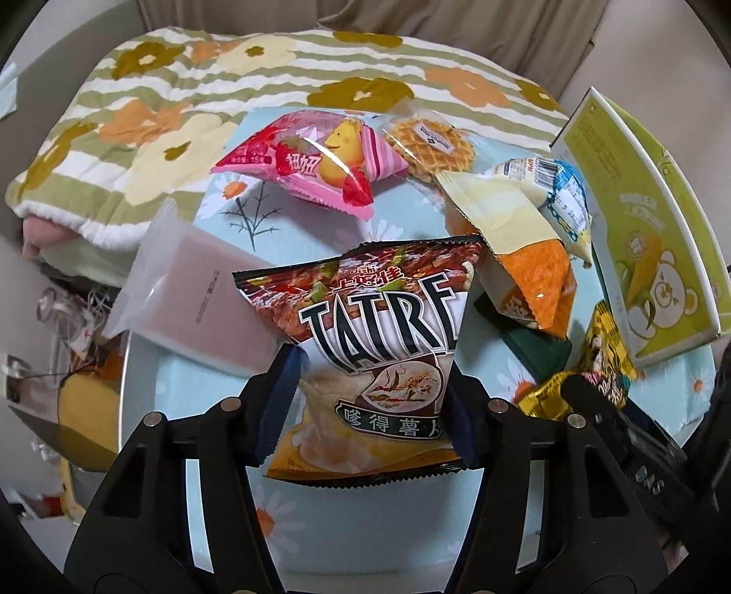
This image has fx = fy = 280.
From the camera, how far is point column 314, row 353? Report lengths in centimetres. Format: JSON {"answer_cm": 9.9}
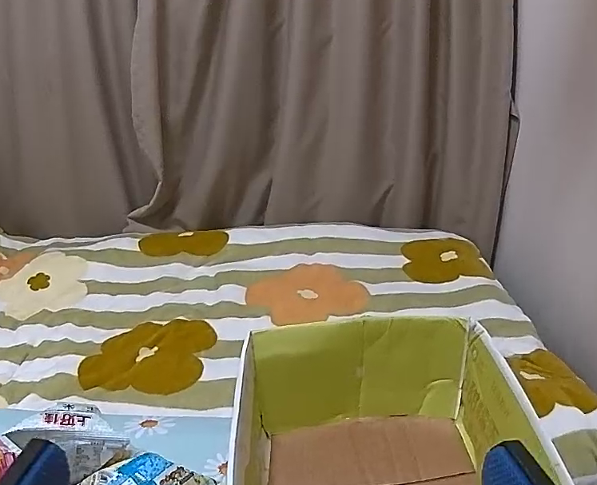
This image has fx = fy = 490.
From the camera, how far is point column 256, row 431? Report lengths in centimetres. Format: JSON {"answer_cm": 44.6}
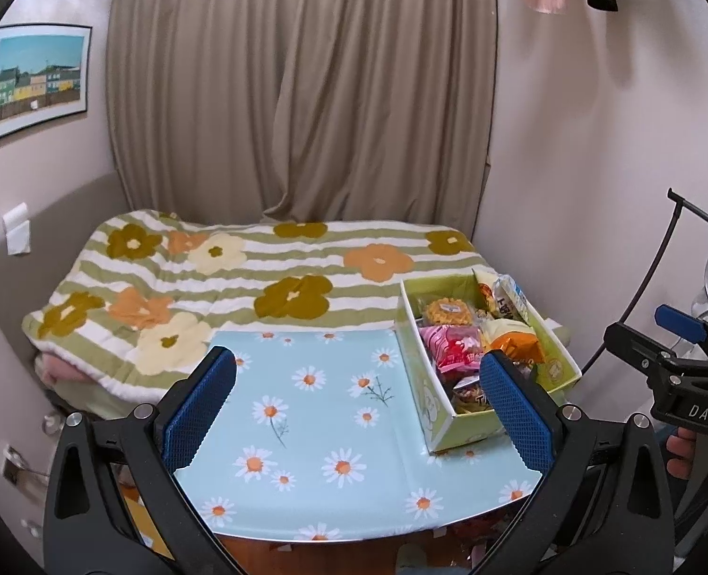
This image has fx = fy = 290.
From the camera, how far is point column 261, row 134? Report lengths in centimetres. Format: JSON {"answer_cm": 131.4}
